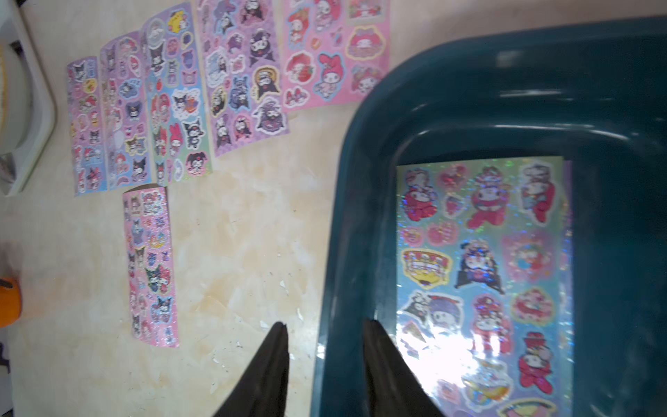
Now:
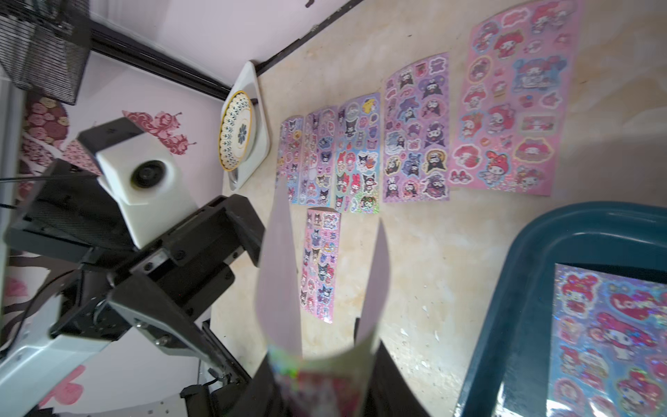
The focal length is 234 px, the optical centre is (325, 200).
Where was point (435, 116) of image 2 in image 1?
[257, 21]
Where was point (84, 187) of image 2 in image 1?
moved
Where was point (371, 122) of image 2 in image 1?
[183, 45]
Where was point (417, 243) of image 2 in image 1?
[261, 200]
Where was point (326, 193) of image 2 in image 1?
[143, 163]
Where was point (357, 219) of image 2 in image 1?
[188, 189]
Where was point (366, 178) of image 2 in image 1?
[188, 128]
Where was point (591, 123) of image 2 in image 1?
out of view
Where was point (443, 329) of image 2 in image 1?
[306, 303]
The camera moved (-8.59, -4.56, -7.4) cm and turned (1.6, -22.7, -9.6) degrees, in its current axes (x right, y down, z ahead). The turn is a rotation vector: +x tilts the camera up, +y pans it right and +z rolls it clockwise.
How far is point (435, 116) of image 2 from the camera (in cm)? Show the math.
Match in image 1: (257, 21)
Lens distortion: small, but non-square pixels can throw off triangulation
Estimated depth ≈ 28.5 cm
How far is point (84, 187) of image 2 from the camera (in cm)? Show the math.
Match in image 1: it moved, so can't triangulate
Estimated depth ≈ 18.9 cm
